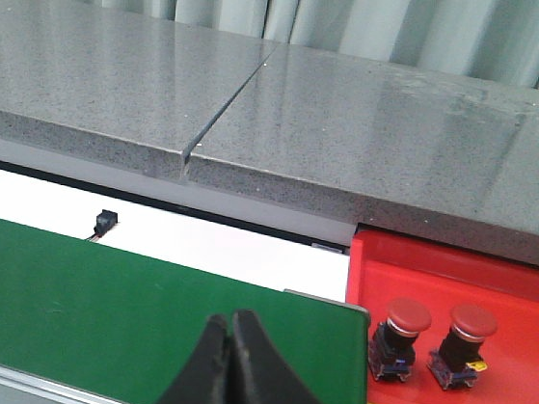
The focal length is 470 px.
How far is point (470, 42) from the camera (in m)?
1.035
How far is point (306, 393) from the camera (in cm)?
7.9
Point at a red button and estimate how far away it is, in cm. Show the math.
Location: (409, 315)
Edge pixels: (389, 315), (429, 315)
Span in the image = 429 - 389 = 40 px
Real span ≈ 3.5 cm
Distance from the camera = focal length × real span / span in the image = 470 × 3.5 / 40 = 41.1 cm
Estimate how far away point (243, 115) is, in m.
0.699
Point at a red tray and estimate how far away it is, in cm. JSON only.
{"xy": [391, 265], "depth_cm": 58.9}
